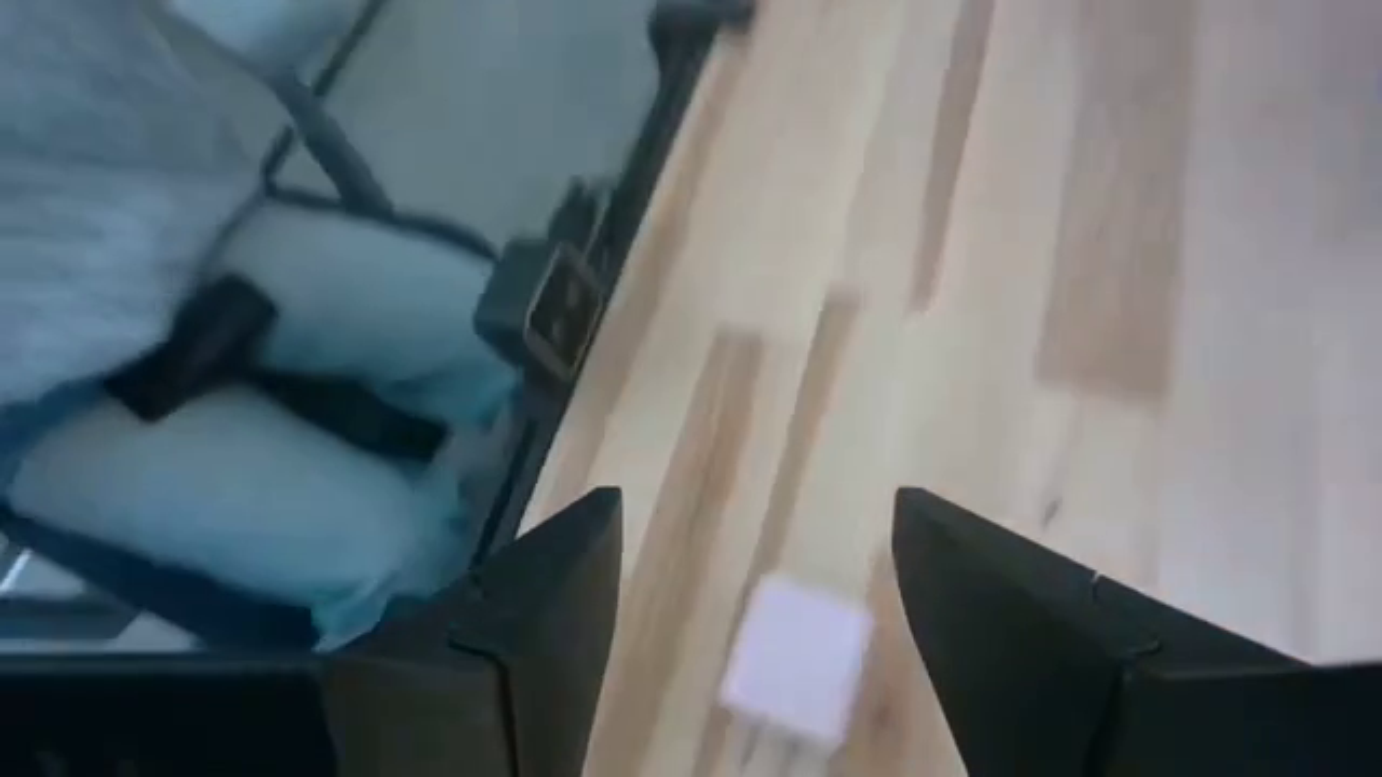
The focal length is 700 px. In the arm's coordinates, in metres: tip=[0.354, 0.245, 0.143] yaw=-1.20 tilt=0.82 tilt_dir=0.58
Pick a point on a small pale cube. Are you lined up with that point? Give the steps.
Small pale cube: at (789, 687)
Going straight down, the gripper lands at: (816, 622)
Error right in the picture ≈ -0.010 m
Error up in the picture ≈ -0.020 m
Picture right, in the arm's axes = (cos(yaw), sin(yaw)) = (cos(-1.20), sin(-1.20)) = (0.362, -0.932)
Picture up, in the arm's axes = (-sin(yaw), cos(yaw)) = (0.932, 0.362)
Move = error right × picture right + error up × picture up = -0.010 × (0.362, -0.932) + (-0.020) × (0.932, 0.362) = (-0.022, 0.002) m
Target = tip + move = (0.354, 0.245) + (-0.022, 0.002) = (0.332, 0.247) m
Length of the move = √((-0.022)² + 0.002²) = 0.022 m
Lined up (within 0.02 m)? 0.022 ≥ 0.02, so no
